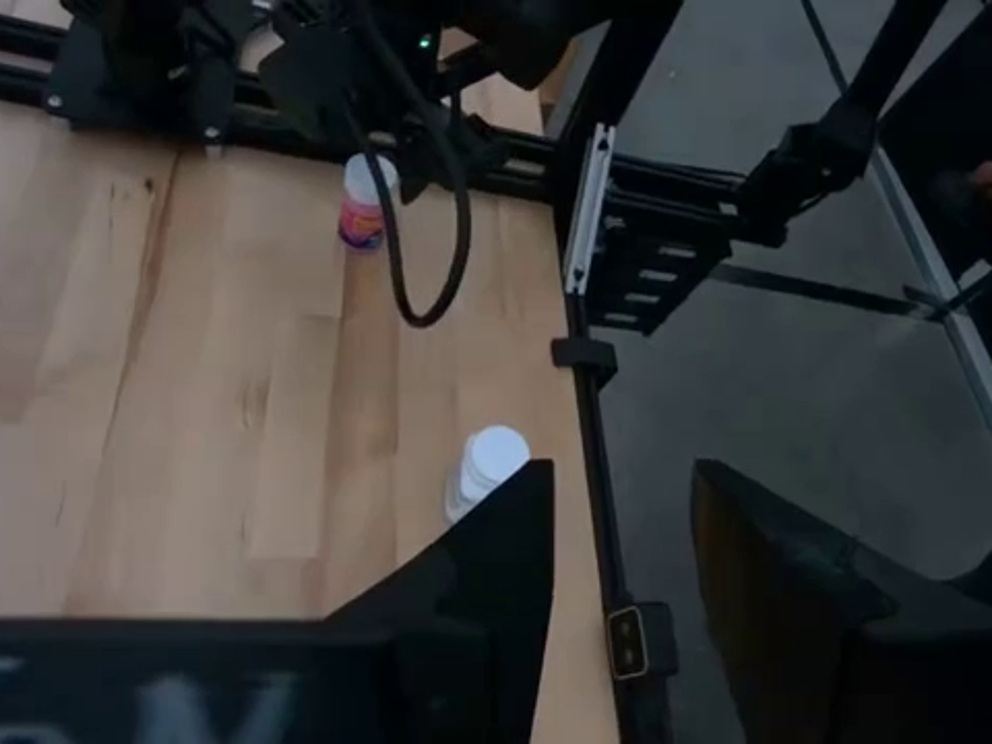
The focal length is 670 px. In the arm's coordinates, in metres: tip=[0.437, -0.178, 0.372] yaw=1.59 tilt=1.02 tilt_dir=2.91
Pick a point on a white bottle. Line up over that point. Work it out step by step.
White bottle: pixel (497, 453)
Where the gripper would land: below the image
Gap right in the image ≈ 0.050 m
Gap up in the image ≈ 0.163 m
Image right, in the arm's axes = (cos(yaw), sin(yaw)) = (cos(1.59), sin(1.59)) = (-0.019, 1.000)
Image up, in the arm's axes = (-sin(yaw), cos(yaw)) = (-1.000, -0.019)
Move = gap right × image right + gap up × image up = 0.050 × (-0.019, 1.000) + 0.163 × (-1.000, -0.019) = (-0.164, 0.047) m
New position = tip + move = (0.437, -0.178) + (-0.164, 0.047) = (0.273, -0.131) m
Length of the move = √((-0.164)² + 0.047²) = 0.171 m
Lined up to begin with (within 0.02 m)? 0.171 ≥ 0.02, so no
